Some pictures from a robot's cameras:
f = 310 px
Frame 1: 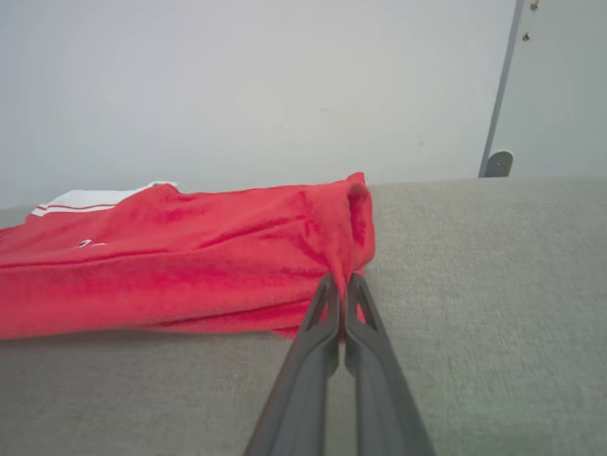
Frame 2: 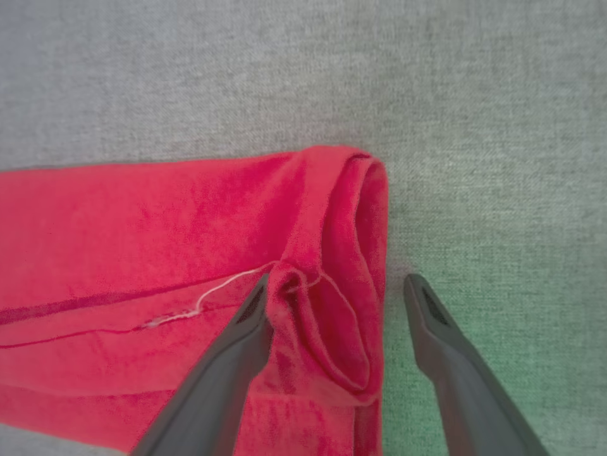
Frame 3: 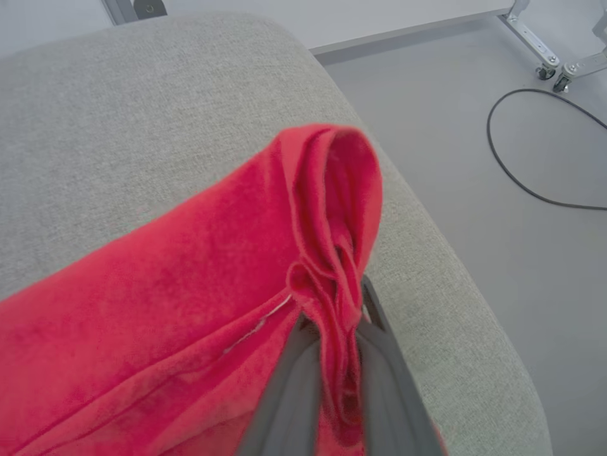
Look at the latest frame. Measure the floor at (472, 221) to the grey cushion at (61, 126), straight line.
60.2 cm.
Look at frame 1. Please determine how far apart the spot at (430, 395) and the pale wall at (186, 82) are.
50.7 cm.
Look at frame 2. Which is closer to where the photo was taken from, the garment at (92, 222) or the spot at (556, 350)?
The spot at (556, 350).
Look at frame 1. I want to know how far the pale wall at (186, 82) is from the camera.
48.4 cm.
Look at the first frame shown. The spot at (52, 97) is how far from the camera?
53.6 cm.
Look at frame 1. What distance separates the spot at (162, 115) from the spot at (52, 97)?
18.5 cm.
